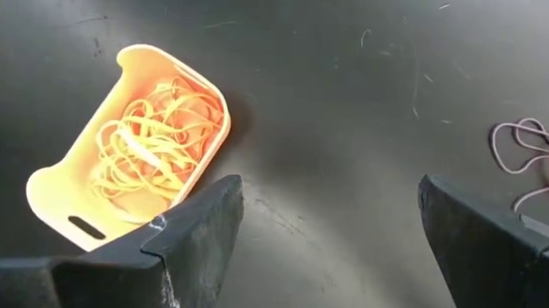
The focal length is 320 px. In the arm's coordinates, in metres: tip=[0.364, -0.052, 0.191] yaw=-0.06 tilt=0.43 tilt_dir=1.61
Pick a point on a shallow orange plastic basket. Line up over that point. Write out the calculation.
Shallow orange plastic basket: at (65, 204)
Spot straight below the gripper: (326, 170)
Error right in the picture ≈ -0.214 m
Error up in the picture ≈ -0.028 m
Picture right, in the arm's axes = (cos(yaw), sin(yaw)) = (cos(-0.06), sin(-0.06)) = (0.998, -0.060)
Picture up, in the arm's axes = (-sin(yaw), cos(yaw)) = (0.060, 0.998)
Move = error right · picture right + error up · picture up = -0.214 · (0.998, -0.060) + (-0.028) · (0.060, 0.998) = (-0.215, -0.015) m
Goal = tip + move = (0.364, -0.052) + (-0.215, -0.015) = (0.149, -0.067) m
Length of the move = √((-0.215)² + (-0.015)²) = 0.216 m
Lined up before the move (within 0.02 m)? 0.216 ≥ 0.02, so no
